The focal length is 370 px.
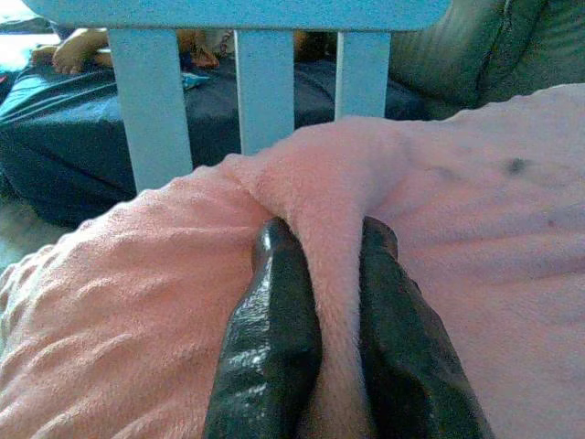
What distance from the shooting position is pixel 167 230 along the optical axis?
0.384ft

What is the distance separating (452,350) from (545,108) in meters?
0.221

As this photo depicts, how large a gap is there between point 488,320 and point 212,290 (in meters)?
0.071

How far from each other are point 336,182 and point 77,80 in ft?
3.053

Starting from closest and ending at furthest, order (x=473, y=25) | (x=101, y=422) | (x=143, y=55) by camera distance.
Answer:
(x=101, y=422) → (x=143, y=55) → (x=473, y=25)

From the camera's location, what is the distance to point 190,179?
0.493ft

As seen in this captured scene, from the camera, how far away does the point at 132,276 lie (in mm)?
104

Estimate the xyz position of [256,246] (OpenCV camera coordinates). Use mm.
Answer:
(-9, 6, 88)

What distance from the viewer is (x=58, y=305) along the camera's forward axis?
0.104 m

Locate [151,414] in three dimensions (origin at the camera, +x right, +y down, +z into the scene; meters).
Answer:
(-0.030, 0.041, 0.077)

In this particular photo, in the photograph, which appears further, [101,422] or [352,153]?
[352,153]

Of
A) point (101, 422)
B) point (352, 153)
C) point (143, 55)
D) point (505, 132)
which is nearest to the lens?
point (101, 422)

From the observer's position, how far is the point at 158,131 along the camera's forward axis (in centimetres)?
29.0

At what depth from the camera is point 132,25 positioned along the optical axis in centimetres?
25.5

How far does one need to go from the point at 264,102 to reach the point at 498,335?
267 mm

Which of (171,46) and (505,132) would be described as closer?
(505,132)

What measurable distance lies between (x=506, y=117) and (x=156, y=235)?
197 mm

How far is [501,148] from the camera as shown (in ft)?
0.495

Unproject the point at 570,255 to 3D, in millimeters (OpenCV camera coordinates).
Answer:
(78, 10, 105)

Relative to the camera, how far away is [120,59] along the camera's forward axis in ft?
0.863

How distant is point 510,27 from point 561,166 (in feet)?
2.320

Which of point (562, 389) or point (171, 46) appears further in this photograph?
point (171, 46)

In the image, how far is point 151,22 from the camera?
0.848 feet
